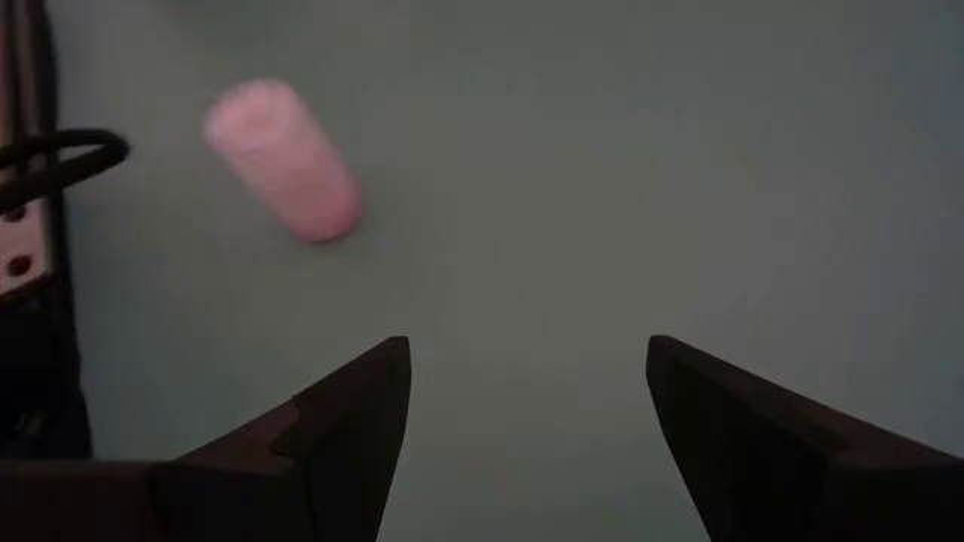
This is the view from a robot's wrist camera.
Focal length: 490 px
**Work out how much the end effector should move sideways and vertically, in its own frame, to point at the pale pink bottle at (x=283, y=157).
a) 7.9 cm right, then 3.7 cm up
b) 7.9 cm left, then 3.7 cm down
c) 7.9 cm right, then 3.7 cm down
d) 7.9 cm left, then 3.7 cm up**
d)

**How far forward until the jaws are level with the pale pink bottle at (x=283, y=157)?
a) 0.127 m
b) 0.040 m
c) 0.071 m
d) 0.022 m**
c)

